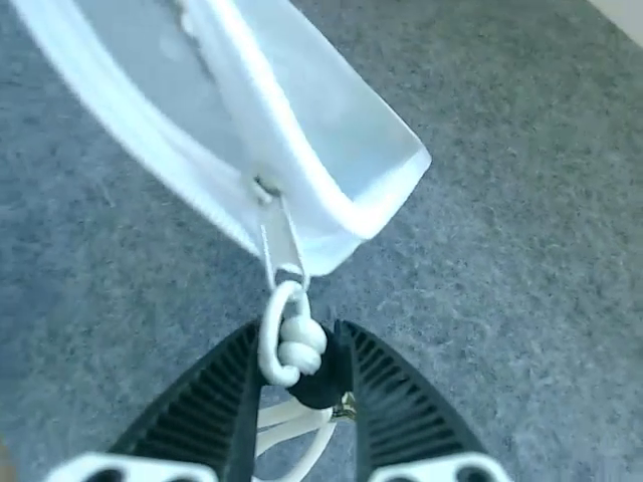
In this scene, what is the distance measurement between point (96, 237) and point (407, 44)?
0.25m

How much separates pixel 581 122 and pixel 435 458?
33.1 cm

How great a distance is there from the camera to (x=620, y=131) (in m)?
0.34

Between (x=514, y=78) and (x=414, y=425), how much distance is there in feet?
1.07

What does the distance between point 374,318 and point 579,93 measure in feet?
0.82

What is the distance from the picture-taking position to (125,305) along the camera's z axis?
23.1 cm

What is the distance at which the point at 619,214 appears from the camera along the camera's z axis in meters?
0.30

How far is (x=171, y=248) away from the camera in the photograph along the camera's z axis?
9.74 inches

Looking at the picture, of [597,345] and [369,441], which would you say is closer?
[369,441]

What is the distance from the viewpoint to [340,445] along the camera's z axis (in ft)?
0.71

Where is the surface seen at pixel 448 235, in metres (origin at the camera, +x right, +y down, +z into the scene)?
(0.070, -0.004, 0.277)

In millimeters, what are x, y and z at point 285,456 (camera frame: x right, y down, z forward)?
(-22, 101, 213)

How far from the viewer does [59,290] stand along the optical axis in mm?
229

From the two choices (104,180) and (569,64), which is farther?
(569,64)

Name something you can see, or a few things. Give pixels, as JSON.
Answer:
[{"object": "knotted white cord", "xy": [293, 346]}, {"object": "slider", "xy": [268, 182]}]

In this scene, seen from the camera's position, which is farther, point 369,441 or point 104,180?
point 104,180

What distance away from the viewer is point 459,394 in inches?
9.33

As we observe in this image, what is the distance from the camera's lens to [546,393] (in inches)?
9.65
